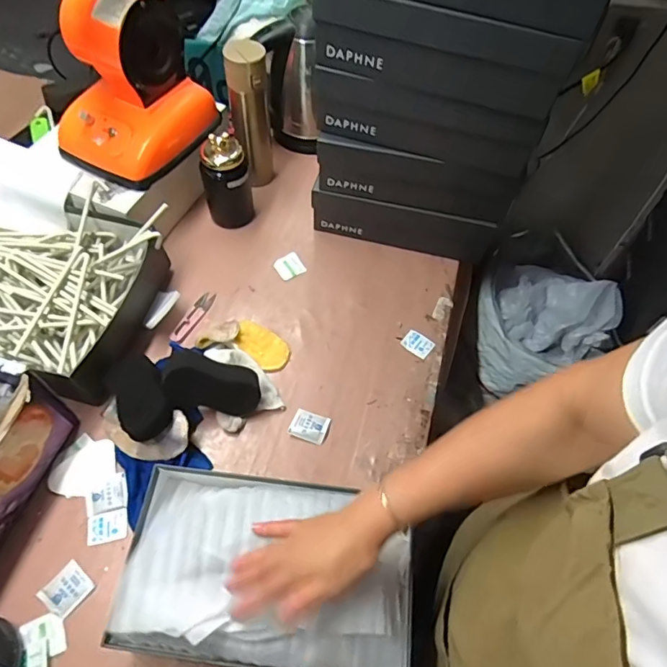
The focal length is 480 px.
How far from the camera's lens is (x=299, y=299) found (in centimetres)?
78.1

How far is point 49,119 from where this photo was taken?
0.934 meters

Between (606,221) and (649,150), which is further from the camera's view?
(606,221)

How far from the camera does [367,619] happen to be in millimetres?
458

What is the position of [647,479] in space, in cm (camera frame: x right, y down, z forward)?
(15.3, 7.1, 23.6)

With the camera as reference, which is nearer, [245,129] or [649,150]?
[245,129]

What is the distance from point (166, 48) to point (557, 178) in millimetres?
706

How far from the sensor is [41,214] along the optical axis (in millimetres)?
728

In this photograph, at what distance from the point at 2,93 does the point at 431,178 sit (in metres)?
0.910

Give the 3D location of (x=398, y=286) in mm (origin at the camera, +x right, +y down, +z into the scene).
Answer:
(107, -78, 798)

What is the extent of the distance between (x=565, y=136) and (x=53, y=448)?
88.9 centimetres

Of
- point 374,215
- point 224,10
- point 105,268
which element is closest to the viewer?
point 105,268

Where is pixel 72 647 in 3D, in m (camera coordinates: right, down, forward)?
(-0.289, 0.347, 0.535)

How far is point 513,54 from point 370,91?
17.7cm

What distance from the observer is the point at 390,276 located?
0.803m

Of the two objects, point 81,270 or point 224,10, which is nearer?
point 81,270

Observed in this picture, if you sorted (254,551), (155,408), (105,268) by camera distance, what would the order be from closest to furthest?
(254,551) < (155,408) < (105,268)

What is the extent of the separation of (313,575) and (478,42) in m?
0.567

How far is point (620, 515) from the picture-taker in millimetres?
243

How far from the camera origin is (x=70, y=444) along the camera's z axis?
25.44 inches

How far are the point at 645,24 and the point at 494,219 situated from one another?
33.1 cm

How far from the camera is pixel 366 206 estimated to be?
77.4cm

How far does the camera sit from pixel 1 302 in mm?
670
